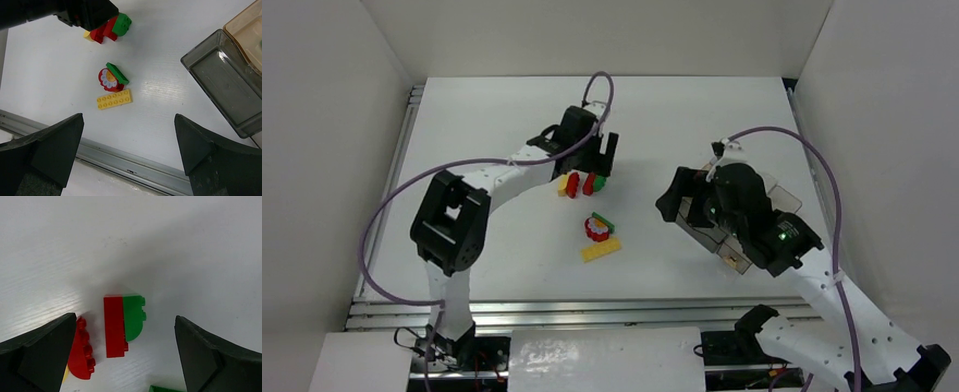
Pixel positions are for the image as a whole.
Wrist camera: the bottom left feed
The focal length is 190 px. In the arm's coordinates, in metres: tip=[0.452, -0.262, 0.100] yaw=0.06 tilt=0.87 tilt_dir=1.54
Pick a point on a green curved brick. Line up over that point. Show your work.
Green curved brick: at (134, 315)
Where the gripper would land: (121, 313)
Offset right in the picture ≈ 0.014 m
Offset up in the picture ≈ -0.002 m
Picture right, in the arm's axes = (cos(yaw), sin(yaw)) = (cos(0.06), sin(0.06)) = (0.998, 0.060)
Picture up, in the arm's axes = (-sin(yaw), cos(yaw)) = (-0.060, 0.998)
Move = offset right × picture right + offset up × picture up = 0.014 × (0.998, 0.060) + (-0.002) × (-0.060, 0.998) = (0.014, -0.001) m
New position = tip + move = (0.452, -0.262) + (0.014, -0.001) = (0.466, -0.263) m
Distance to move = √(0.014² + (-0.001)²) = 0.014 m
Lined up before the move (within 0.02 m)? 0.014 < 0.02, so yes
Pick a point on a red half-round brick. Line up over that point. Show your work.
Red half-round brick: at (81, 349)
Where the gripper would land: (121, 313)
Offset right in the picture ≈ -0.040 m
Offset up in the picture ≈ -0.038 m
Picture right, in the arm's axes = (cos(yaw), sin(yaw)) = (cos(0.06), sin(0.06)) = (0.998, 0.060)
Picture up, in the arm's axes = (-sin(yaw), cos(yaw)) = (-0.060, 0.998)
Move = offset right × picture right + offset up × picture up = -0.040 × (0.998, 0.060) + (-0.038) × (-0.060, 0.998) = (-0.038, -0.040) m
New position = tip + move = (0.452, -0.262) + (-0.038, -0.040) = (0.414, -0.302) m
Distance to move = √((-0.038)² + (-0.040)²) = 0.055 m
Lined up before the move (within 0.02 m)? 0.055 ≥ 0.02, so no
